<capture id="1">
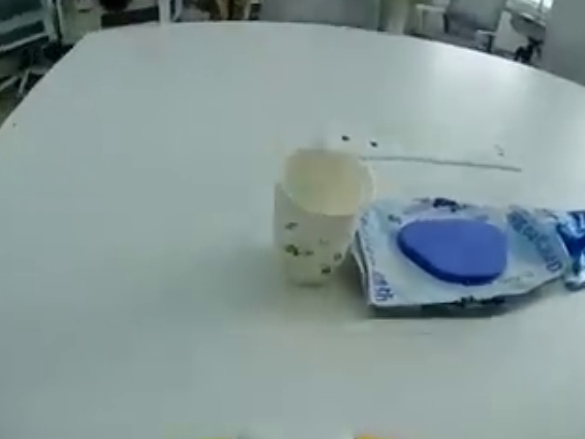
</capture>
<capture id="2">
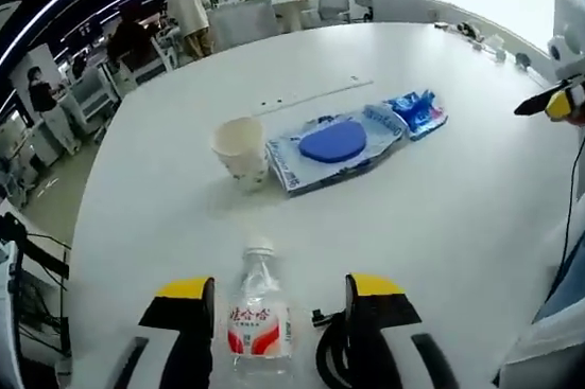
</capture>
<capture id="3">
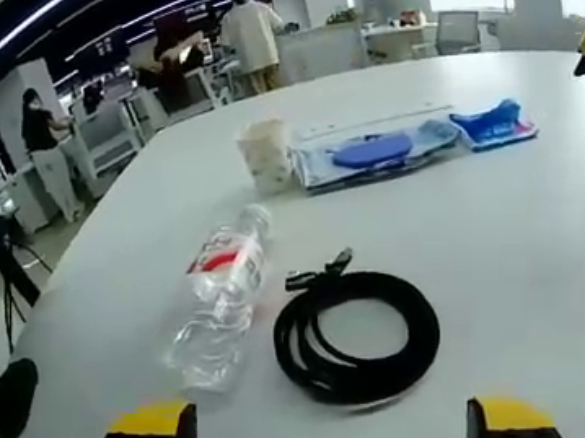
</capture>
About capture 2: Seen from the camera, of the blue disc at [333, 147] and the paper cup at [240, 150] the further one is the blue disc.
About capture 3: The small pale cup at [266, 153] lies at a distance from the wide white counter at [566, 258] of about 32.9 cm.
